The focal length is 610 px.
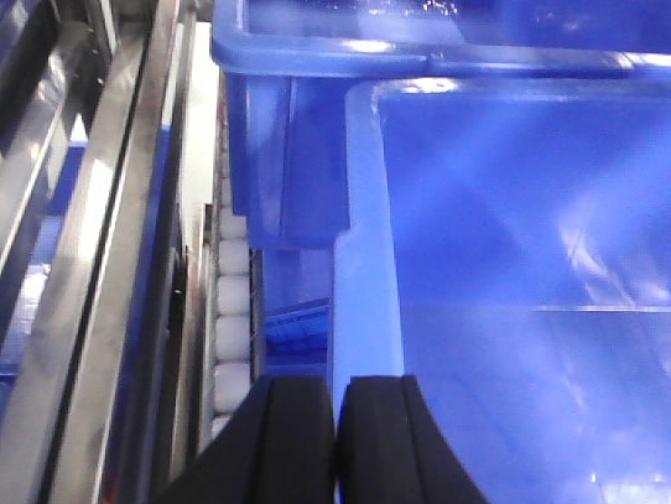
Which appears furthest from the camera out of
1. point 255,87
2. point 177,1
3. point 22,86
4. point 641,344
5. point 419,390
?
point 177,1

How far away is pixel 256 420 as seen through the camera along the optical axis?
0.098 m

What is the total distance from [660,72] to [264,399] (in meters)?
0.342

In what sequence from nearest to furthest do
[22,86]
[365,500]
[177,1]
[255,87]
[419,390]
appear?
[365,500], [419,390], [255,87], [22,86], [177,1]

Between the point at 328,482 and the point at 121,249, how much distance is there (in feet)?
1.246

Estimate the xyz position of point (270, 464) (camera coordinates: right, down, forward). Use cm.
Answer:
(-0.9, 3.0, 8.9)

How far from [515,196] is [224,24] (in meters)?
0.196

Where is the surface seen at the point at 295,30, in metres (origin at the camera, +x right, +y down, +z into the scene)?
(-0.047, -0.257, 0.708)

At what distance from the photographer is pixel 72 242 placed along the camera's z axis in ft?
1.453

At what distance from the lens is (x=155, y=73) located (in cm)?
64.4

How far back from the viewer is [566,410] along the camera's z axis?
39.4 cm

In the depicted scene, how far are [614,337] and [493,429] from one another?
4.96 inches

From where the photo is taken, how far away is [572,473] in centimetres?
36.6

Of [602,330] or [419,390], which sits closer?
[419,390]

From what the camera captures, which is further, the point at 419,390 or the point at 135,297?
the point at 135,297

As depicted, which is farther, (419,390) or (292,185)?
(292,185)

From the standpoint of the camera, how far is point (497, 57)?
1.107 ft

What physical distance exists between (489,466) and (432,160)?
17.7cm

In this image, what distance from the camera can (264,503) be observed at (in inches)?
3.23

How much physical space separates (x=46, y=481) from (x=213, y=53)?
9.38 inches

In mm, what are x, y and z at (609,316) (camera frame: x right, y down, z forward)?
(195, 46, 449)

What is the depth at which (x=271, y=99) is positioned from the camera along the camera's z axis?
0.352 m

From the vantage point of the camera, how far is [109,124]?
565 millimetres
